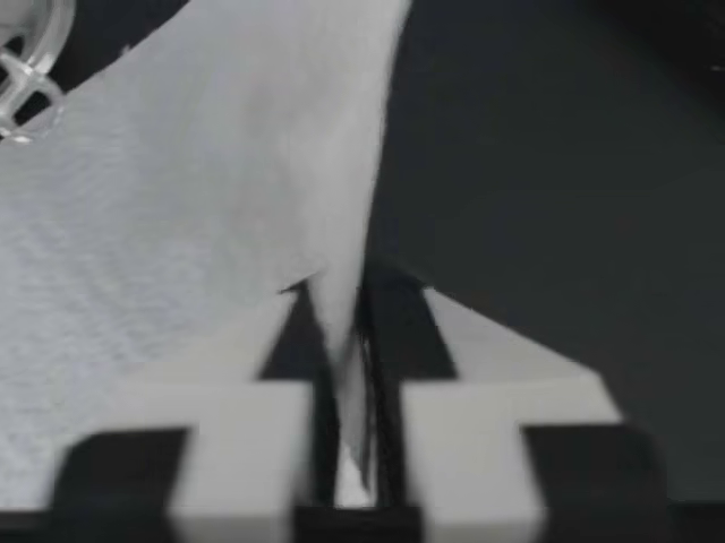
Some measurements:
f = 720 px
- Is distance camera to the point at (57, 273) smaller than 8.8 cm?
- Nope.
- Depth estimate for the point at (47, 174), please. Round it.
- Roughly 18 cm.
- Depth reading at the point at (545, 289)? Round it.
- Looks like 22 cm.
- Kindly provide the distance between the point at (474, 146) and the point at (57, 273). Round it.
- They're about 12 cm apart.
